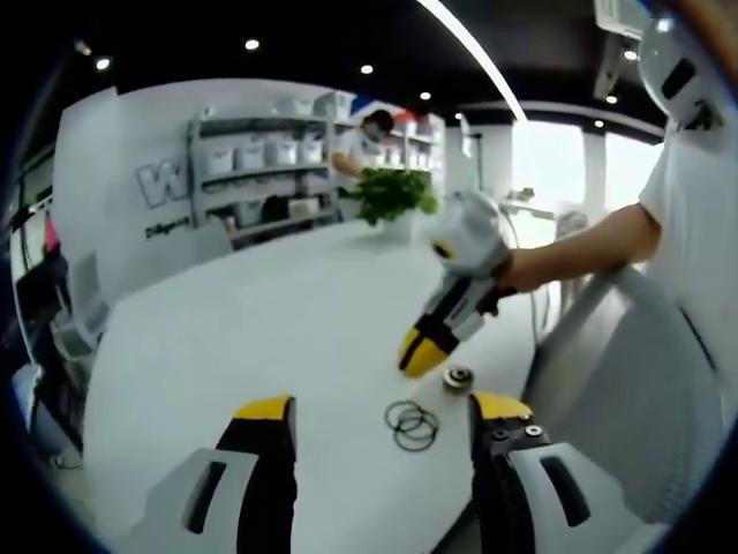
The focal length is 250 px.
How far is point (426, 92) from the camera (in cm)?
326.6
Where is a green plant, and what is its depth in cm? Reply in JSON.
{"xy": [391, 191], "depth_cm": 86.8}
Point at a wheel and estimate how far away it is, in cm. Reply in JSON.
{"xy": [459, 377], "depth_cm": 27.4}
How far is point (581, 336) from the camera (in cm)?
23.4
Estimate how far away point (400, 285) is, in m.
0.580
